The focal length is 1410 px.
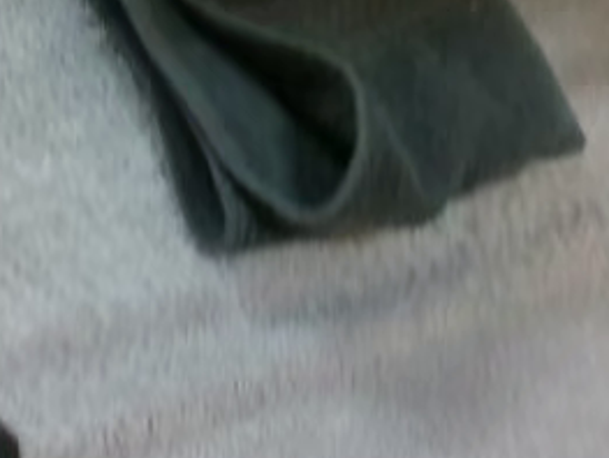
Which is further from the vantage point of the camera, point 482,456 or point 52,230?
point 482,456

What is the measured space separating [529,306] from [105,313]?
0.152 meters

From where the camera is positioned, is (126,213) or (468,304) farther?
(468,304)

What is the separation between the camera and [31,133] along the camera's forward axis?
37.9 centimetres

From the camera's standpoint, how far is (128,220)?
1.270 feet

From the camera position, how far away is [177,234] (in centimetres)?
39.5

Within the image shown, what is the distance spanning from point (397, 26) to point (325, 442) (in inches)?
5.47

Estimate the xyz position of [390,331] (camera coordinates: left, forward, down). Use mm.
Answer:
(-26, 425, 31)

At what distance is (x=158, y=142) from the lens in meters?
0.401

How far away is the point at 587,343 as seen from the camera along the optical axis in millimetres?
469

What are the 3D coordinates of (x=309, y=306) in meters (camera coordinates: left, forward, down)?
(-0.001, 0.412, 0.023)

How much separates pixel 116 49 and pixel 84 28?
11 mm

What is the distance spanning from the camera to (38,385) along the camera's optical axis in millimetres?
358

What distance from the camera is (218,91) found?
1.338ft

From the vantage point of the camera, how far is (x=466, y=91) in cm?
45.0

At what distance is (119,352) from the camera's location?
373 millimetres

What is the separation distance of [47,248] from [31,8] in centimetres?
7.0

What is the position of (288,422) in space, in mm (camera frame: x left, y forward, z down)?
(4, 395, 54)

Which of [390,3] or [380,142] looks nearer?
[380,142]

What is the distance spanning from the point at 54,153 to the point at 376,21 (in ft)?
0.405

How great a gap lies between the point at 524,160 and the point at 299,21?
87 mm
